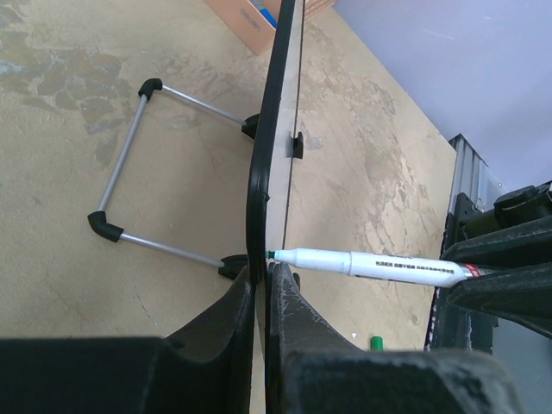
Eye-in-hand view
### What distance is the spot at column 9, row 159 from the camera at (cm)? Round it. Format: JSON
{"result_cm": 25}

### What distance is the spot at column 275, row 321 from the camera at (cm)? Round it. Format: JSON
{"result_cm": 9}

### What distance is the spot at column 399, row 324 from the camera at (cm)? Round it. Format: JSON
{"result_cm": 40}

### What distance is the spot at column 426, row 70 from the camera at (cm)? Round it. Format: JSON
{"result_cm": 72}

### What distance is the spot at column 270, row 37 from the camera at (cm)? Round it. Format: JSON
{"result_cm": 45}

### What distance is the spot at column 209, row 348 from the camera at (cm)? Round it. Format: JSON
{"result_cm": 7}

